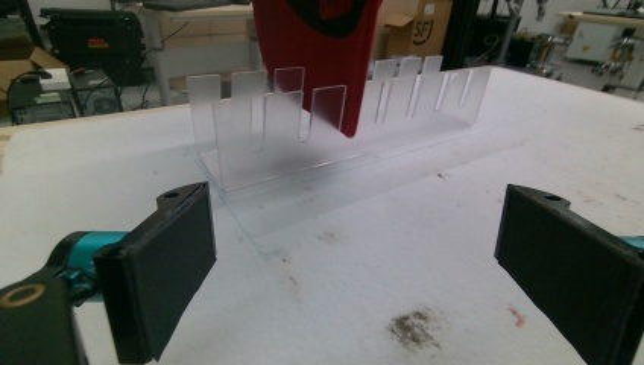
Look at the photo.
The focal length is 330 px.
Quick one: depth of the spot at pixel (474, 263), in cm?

19.6 centimetres

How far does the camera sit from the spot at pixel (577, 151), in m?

0.346 metres

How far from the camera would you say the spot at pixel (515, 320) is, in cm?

16.5 centimetres

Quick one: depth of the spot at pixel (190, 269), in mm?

82 millimetres

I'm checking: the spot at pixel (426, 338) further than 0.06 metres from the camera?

yes

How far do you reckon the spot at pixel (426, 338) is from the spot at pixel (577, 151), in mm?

313 millimetres

